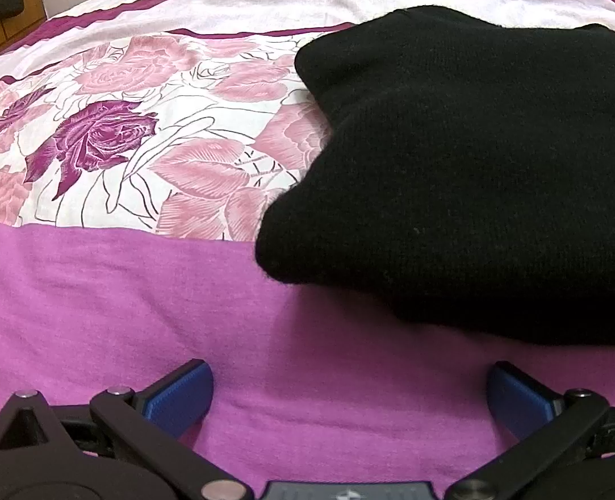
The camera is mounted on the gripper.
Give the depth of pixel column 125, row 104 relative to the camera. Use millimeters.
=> 261
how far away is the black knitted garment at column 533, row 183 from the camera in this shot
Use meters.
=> 0.115
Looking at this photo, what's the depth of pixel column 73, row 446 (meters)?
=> 0.068
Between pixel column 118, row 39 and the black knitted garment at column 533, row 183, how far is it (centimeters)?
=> 42.9
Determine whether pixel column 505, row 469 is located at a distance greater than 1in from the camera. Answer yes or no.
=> yes
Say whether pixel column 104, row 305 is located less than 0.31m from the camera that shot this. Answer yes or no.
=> yes
